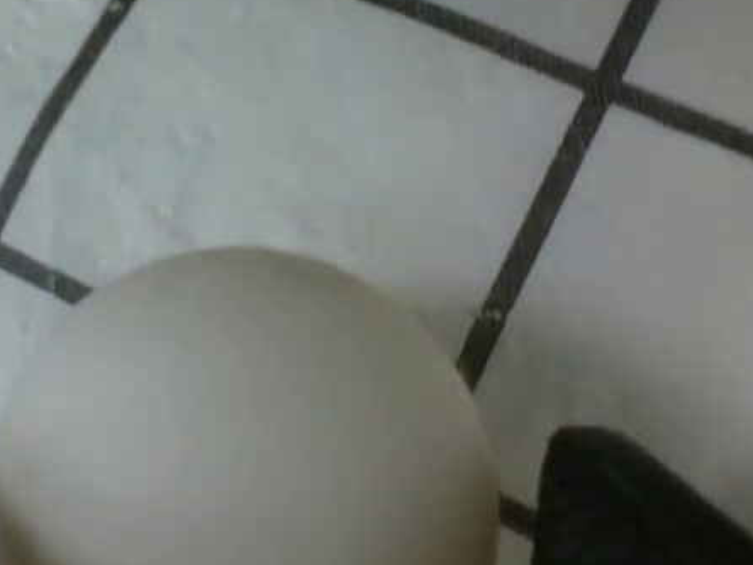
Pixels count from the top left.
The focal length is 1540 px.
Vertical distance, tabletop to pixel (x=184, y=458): 3cm
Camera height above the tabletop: 14cm
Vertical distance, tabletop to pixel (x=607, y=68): 0cm
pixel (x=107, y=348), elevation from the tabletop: 3cm
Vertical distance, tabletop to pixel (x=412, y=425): 3cm
